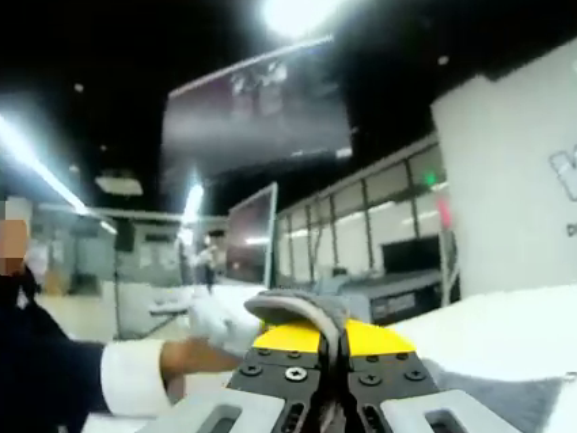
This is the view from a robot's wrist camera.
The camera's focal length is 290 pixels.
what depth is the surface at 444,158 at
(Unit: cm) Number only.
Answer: 273.6
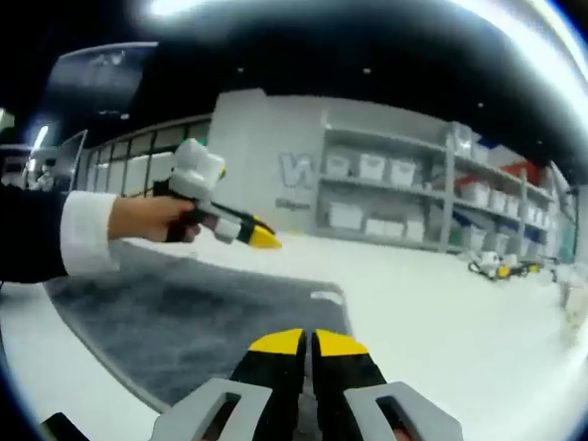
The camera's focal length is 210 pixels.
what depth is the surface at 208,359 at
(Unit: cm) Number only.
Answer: 15.1
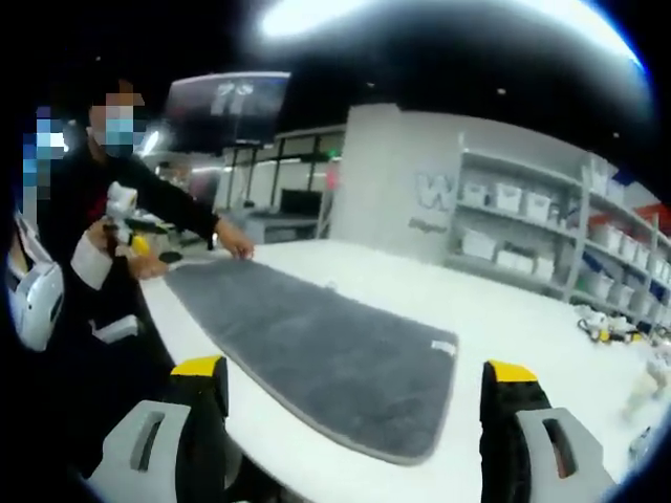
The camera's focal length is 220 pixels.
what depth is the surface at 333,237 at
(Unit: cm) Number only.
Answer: 327.8
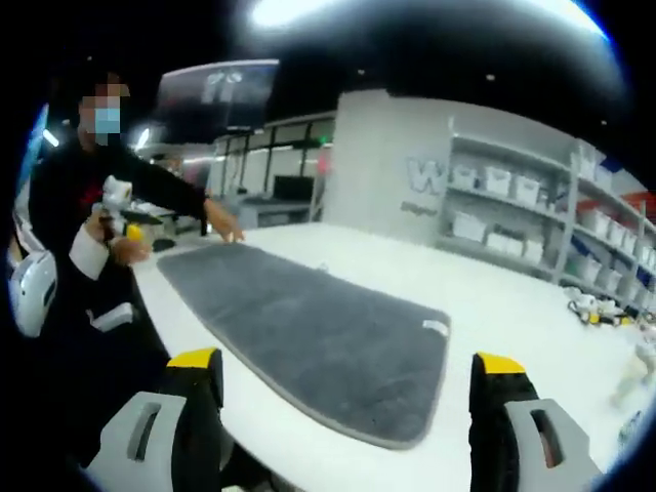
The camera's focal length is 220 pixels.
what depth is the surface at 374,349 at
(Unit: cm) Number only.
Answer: 30.0
